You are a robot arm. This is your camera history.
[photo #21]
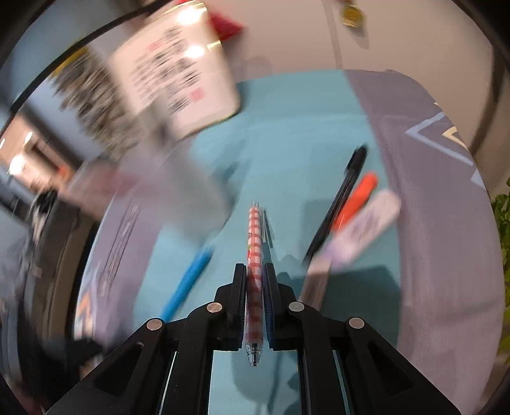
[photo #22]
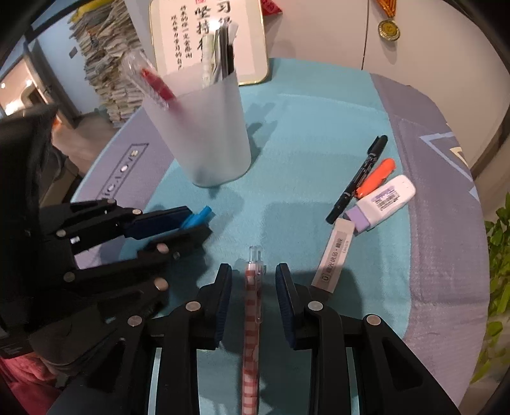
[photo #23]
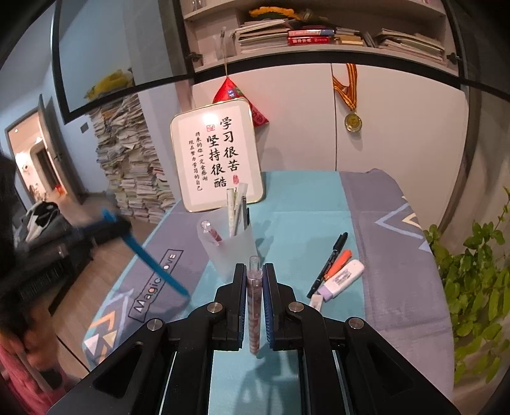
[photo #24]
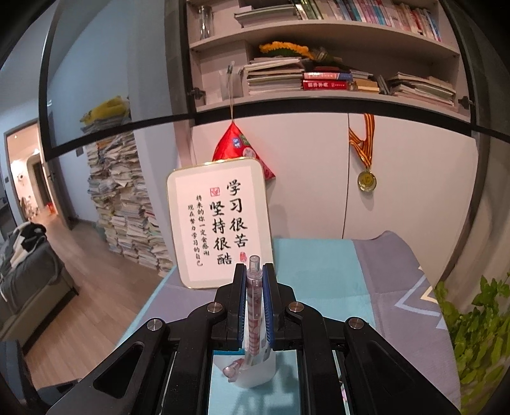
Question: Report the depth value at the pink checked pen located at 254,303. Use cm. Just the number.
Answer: 11.6

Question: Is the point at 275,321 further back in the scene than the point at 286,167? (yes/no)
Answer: No

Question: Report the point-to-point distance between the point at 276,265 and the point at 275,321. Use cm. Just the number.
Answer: 34.7

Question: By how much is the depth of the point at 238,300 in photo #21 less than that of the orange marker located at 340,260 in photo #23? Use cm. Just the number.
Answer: 18.4

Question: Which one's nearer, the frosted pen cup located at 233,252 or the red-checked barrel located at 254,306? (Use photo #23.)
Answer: red-checked barrel

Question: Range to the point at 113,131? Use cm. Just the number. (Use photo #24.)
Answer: 34.9

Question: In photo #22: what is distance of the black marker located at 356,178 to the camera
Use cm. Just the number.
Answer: 15.6

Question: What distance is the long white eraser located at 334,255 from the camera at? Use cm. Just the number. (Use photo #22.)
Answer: 12.4

